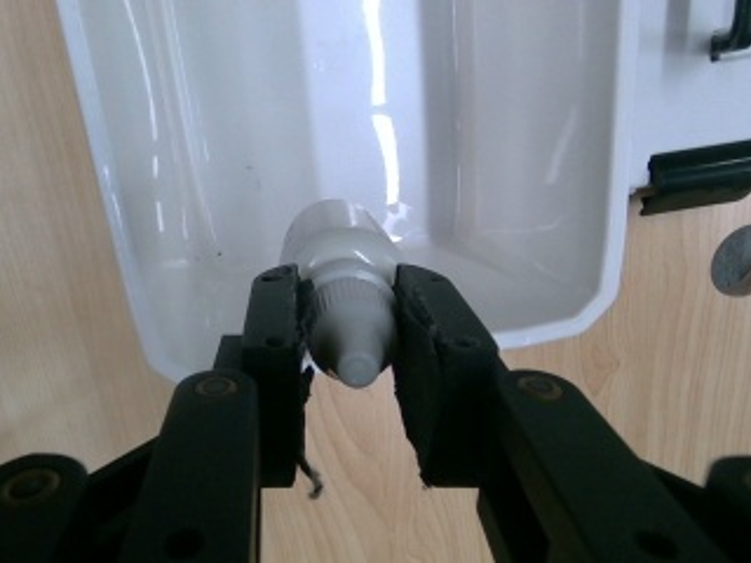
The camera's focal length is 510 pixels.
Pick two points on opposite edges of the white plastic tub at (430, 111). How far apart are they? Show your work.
True size ≈ 17.9 cm
Opposite edges: (102, 190), (625, 190)
Apparent size = 625 − 102 = 523 px
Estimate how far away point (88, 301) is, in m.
0.305
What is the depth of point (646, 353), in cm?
34.7
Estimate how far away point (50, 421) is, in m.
0.327
